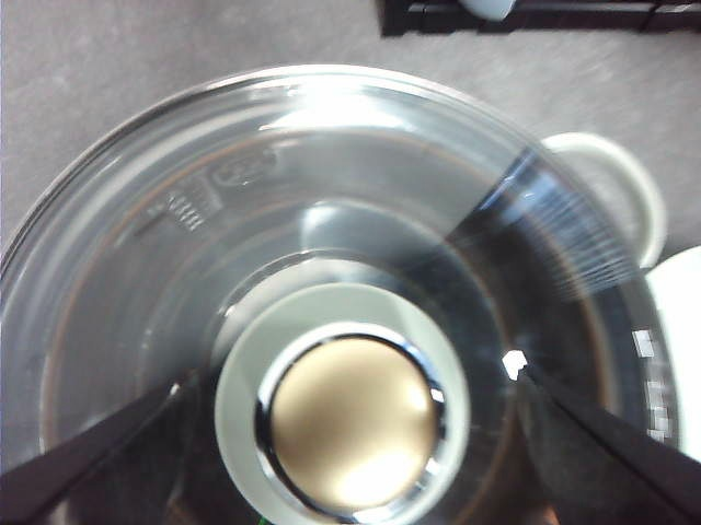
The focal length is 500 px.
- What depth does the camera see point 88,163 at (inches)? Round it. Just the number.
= 7
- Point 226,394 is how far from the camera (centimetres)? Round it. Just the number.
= 14
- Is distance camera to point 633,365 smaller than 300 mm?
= yes
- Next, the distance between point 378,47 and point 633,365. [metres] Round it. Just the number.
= 0.26
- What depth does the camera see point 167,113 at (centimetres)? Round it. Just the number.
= 17
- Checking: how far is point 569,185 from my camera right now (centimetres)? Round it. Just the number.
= 19
